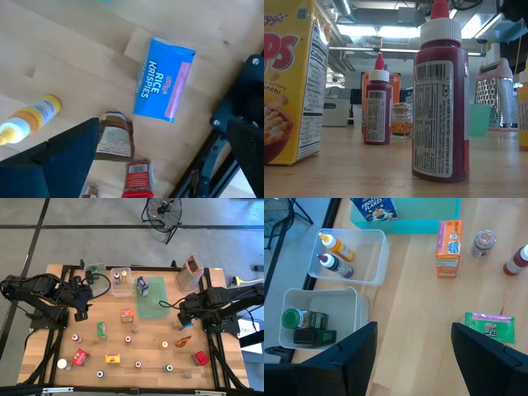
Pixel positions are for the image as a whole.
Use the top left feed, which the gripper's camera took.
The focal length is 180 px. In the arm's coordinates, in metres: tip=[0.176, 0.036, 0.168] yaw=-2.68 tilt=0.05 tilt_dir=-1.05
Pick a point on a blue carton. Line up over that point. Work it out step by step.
Blue carton: pixel (164, 87)
Where the gripper would land: (160, 95)
Offset right in the picture ~ 0.004 m
Offset up in the picture ~ 0.008 m
Picture right, in the arm's axes = (cos(yaw), sin(yaw)) = (cos(-2.68), sin(-2.68)) = (-0.895, -0.445)
Picture up, in the arm's axes = (-sin(yaw), cos(yaw)) = (0.445, -0.895)
Move = offset right * picture right + offset up * picture up = 0.004 * (-0.895, -0.445) + 0.008 * (0.445, -0.895) = (0.000, -0.009) m
Target = tip + move = (0.176, 0.036) + (0.000, -0.009) = (0.176, 0.027) m
Length of the move = sqrt(0.000**2 + (-0.009)**2) = 0.009 m
Lined up to begin with (within 0.02 m)? 0.009 < 0.02, so yes
